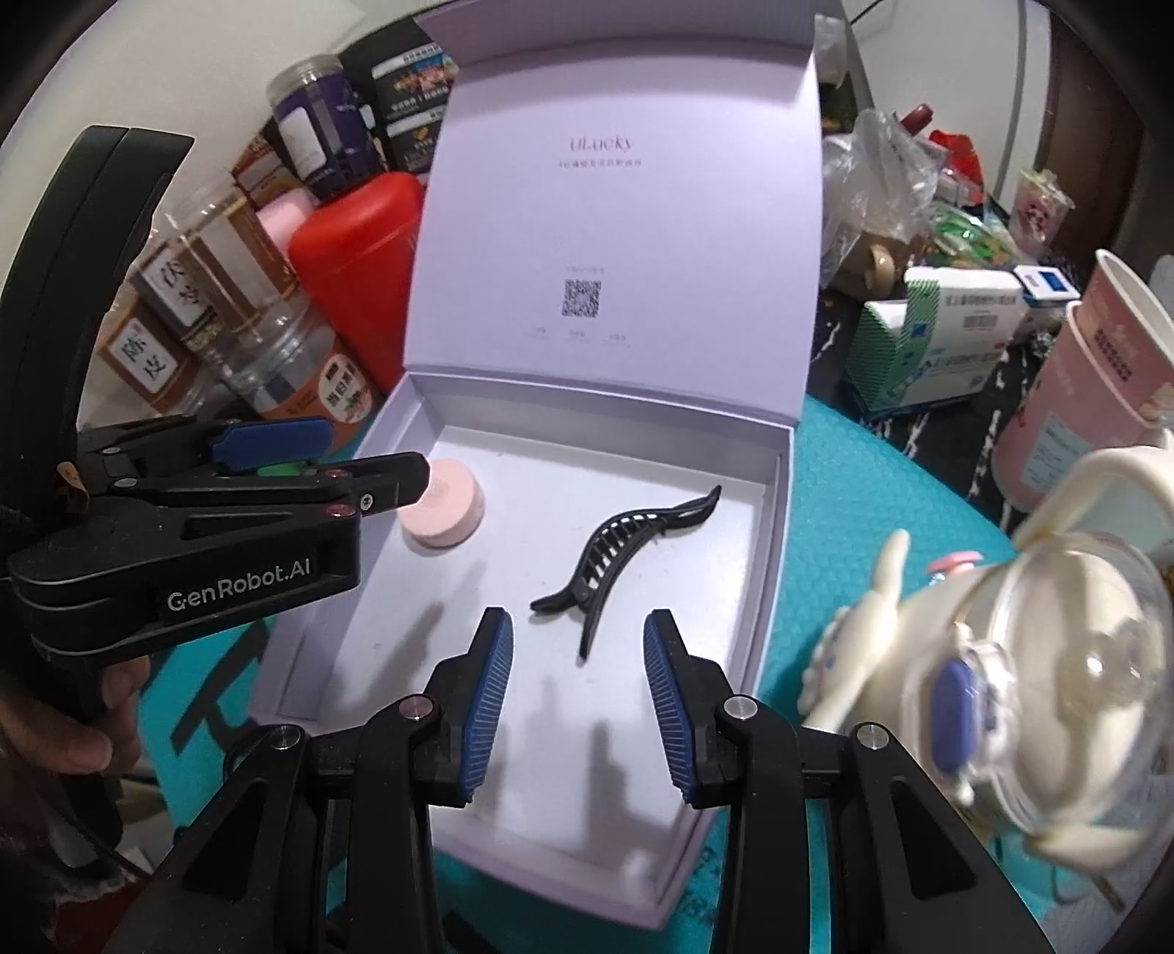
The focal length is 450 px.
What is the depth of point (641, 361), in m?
0.206
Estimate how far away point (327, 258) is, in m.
0.212
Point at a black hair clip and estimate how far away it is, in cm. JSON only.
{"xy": [621, 534], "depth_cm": 22.5}
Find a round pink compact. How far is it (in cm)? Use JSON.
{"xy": [450, 508], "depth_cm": 24.4}
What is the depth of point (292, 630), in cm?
20.2
